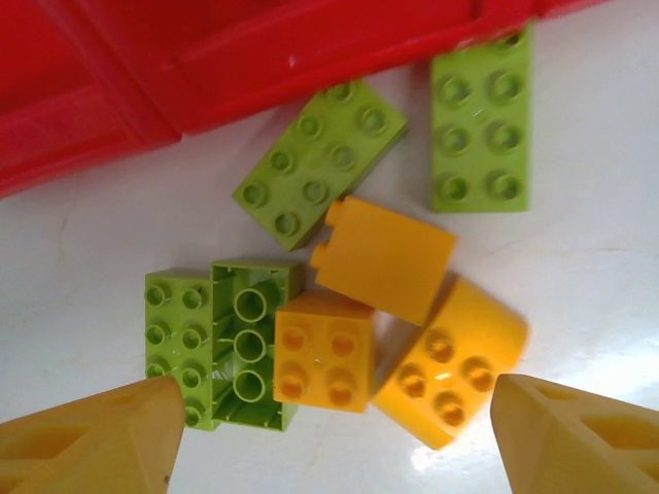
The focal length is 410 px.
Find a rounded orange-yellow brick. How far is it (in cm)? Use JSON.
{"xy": [453, 359], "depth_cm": 14.3}
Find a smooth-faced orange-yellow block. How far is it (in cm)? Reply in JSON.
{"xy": [386, 258], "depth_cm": 13.2}
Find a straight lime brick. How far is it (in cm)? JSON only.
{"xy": [481, 134], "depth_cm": 13.5}
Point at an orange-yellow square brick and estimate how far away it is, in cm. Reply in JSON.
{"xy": [324, 351], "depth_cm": 13.1}
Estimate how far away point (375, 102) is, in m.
0.141
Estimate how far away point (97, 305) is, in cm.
19.4
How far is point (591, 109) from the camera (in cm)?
14.4
